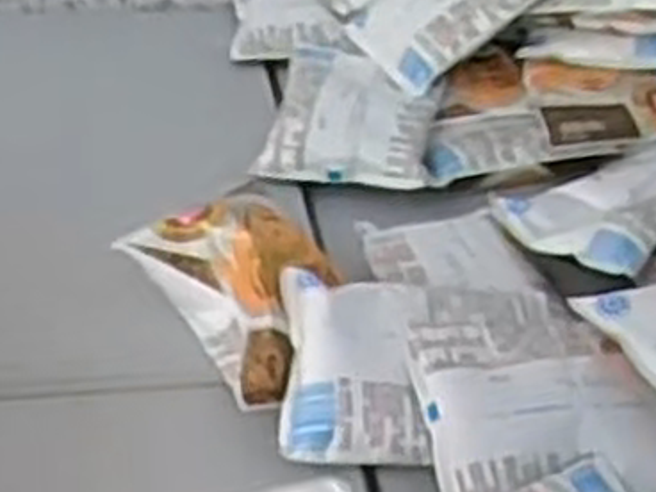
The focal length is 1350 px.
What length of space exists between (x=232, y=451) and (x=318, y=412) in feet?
0.13

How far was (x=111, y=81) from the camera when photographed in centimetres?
85.1

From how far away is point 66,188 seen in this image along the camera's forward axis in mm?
754

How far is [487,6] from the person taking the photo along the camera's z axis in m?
0.77

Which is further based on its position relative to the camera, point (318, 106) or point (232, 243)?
point (318, 106)

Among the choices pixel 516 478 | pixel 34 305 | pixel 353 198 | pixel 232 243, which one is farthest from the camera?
pixel 353 198

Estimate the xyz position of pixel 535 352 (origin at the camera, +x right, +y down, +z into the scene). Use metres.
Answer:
(0.090, 0.046, 0.587)

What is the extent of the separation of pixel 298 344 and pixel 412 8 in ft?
0.95

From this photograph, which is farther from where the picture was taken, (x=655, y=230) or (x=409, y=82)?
(x=409, y=82)

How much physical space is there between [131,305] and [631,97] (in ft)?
1.00

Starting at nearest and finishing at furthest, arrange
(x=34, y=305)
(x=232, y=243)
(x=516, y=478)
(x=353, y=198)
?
(x=516, y=478) < (x=232, y=243) < (x=34, y=305) < (x=353, y=198)

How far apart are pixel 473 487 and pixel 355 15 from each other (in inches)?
15.58

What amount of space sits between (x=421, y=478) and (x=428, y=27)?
12.33 inches

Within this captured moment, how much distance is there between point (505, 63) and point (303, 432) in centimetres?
33.4

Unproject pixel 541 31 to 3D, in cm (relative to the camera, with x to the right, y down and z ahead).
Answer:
(13.0, -13.1, 81.1)

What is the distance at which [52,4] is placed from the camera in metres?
0.92

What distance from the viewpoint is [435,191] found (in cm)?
73.6

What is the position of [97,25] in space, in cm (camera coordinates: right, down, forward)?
(-15.8, -15.0, 91.9)

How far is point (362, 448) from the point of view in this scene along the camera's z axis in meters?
0.56

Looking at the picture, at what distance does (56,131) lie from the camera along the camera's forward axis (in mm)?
808

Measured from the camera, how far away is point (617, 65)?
0.79 metres

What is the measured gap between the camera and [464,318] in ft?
1.99

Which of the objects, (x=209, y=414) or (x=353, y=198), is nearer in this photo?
(x=209, y=414)
